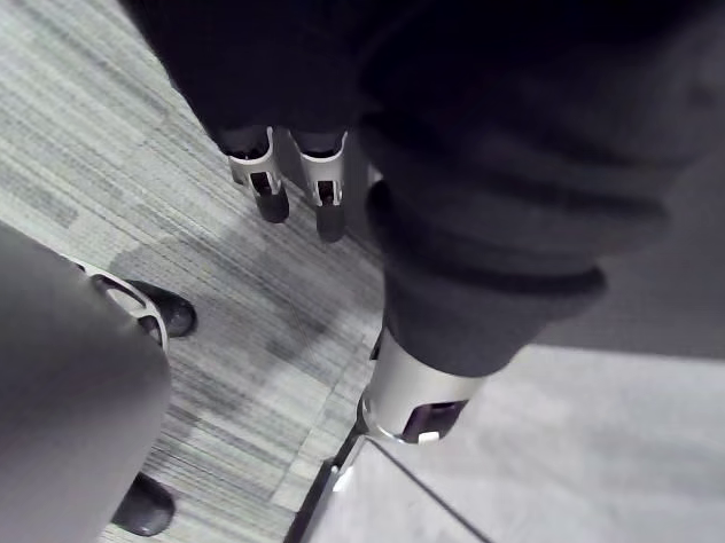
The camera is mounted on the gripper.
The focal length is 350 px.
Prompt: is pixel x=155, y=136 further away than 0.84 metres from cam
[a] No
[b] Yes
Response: a

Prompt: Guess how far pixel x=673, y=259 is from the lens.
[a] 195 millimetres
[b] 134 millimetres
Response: a

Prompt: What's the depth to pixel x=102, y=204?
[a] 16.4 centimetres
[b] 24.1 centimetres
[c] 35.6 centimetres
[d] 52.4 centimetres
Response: d

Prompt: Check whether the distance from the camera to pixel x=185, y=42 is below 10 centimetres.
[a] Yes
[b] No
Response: a

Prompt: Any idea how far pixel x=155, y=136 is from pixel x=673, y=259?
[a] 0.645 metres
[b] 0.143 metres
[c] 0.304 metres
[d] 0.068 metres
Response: a

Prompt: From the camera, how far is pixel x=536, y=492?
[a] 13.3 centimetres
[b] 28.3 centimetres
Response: b

